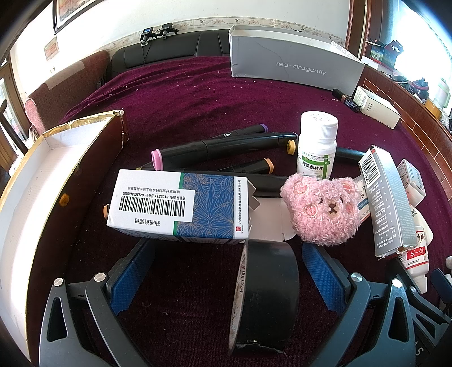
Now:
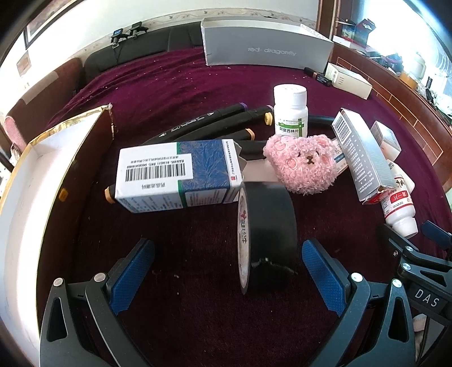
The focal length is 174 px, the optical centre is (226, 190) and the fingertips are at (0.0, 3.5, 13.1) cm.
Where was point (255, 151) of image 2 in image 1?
[271, 188]
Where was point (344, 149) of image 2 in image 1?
[369, 194]
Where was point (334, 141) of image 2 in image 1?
[359, 183]
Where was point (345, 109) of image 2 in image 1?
[376, 148]
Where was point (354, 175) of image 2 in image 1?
[375, 226]
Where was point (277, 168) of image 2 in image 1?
[294, 214]
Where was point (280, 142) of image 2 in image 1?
[301, 183]
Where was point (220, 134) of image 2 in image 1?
[236, 162]
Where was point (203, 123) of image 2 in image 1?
[218, 145]
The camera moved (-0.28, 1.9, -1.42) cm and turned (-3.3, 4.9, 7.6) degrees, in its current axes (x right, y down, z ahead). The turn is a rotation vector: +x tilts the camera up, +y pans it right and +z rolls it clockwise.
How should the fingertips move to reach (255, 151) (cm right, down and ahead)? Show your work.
In image 1: (271, 188)
Lens distortion: small
Corrected for the turn = (271, 188) rotated by (3.3, -4.9, -7.6) degrees = (254, 173)
Disparity in y = 173 - 151 = 22 px
Pixels from centre = 173 - 190 = -17 px
Depth = (focal length · move down - pixels from centre · move ahead) / disparity = (174 · 1.9 - (-17) · (-1.42)) / 22 = (330.6 - 24.14) / 22 = 306.46 / 22 = 13.9 cm
Right of the camera = (x - centre x) · depth / focal length = (255 - 226) · 13.9 / 174 = 2.3 cm
Down from the camera = (y - centre y) · depth / focal length = (151 - 190) · 13.9 / 174 = -3.1 cm
Offset = (right, down, depth) - fingertips = (2.3, -3.1, 13.9) - (0.0, 3.5, 13.1) = (2.3, -6.6, 0.8) cm
Between the fingers? no
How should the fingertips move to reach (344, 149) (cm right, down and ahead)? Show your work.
In image 1: (369, 194)
Lens distortion: too large to triangulate
Estimated depth ≈ 13.1 cm
Right of the camera ≈ 11.0 cm
Down from the camera ≈ -3.9 cm
Offset = (right, down, depth) - fingertips = (11.0, -3.9, 13.1) - (0.0, 3.5, 13.1) = (11.0, -7.4, 0.0) cm
Between the fingers? no
